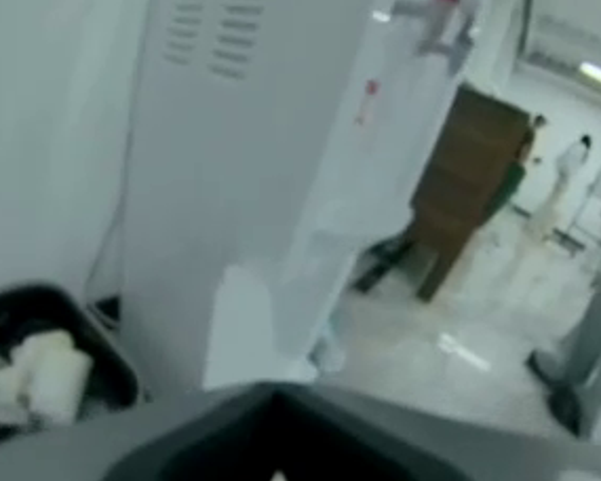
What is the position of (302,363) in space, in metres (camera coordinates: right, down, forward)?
(0.006, 0.250, 0.624)

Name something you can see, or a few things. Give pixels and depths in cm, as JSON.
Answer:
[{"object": "bin", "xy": [30, 372], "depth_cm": 29.0}]

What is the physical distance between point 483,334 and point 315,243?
1.152 meters

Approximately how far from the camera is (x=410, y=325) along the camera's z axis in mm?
1001

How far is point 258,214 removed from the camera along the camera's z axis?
0.833 ft

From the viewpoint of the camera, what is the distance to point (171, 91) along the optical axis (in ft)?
0.934

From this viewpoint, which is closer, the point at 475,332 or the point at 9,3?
the point at 9,3

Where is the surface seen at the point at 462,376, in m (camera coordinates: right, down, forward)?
(0.483, 0.404, 0.863)

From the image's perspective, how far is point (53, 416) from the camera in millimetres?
266

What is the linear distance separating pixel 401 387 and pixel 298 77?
77.3cm

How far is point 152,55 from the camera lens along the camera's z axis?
294 millimetres

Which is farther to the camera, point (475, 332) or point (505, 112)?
point (475, 332)

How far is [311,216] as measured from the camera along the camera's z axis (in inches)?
9.47

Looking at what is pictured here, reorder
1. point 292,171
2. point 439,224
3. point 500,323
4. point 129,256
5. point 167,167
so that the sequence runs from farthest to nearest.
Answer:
point 500,323
point 439,224
point 129,256
point 167,167
point 292,171

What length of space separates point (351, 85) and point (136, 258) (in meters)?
0.346

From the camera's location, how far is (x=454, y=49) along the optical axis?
1.003ft

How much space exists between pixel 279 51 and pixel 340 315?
81.1 centimetres

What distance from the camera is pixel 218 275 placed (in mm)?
299
